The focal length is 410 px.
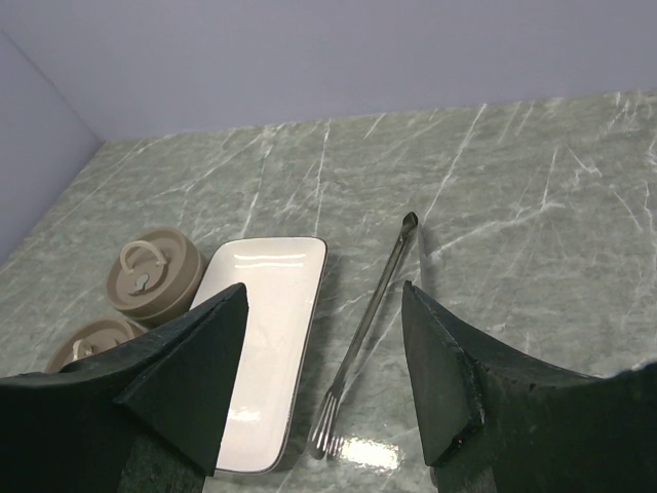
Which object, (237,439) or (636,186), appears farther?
(636,186)

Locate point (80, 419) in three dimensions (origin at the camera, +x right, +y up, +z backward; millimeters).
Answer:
(-36, -24, -56)

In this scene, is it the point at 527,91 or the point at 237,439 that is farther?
the point at 527,91

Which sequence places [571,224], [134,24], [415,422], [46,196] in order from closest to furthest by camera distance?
[415,422], [571,224], [134,24], [46,196]

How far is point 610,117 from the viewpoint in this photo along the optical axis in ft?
1.613

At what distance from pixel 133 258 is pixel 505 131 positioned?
1.627 ft

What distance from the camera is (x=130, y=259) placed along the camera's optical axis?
0.481m

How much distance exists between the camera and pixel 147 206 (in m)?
0.671

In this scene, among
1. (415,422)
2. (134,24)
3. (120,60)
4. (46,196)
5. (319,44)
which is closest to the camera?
(415,422)

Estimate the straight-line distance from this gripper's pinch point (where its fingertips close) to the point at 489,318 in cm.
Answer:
28.5

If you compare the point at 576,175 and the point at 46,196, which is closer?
the point at 576,175

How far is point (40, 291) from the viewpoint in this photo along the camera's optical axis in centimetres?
61.8

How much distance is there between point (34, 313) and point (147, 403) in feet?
2.185

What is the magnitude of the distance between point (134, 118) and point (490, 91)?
670 millimetres

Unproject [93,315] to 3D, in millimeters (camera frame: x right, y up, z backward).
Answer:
(-332, -98, -549)

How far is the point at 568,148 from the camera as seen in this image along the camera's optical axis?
481mm

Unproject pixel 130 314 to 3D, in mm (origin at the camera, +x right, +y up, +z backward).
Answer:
(-231, -80, -452)

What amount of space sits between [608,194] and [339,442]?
0.375 m

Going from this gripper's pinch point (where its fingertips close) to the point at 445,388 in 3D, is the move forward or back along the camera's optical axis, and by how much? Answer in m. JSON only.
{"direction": "back", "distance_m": 0.062}

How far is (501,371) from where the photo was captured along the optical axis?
7.0cm

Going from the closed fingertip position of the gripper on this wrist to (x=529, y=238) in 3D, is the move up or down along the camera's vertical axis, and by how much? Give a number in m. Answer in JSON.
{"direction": "up", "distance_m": 0.024}

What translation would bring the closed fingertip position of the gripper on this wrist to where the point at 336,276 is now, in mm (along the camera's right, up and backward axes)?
(5, -19, -319)

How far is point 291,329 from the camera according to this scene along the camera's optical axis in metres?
0.423

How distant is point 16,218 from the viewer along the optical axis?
0.743 metres

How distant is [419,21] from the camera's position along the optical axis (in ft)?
1.704

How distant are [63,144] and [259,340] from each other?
689 mm

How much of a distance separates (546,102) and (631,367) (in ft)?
1.201
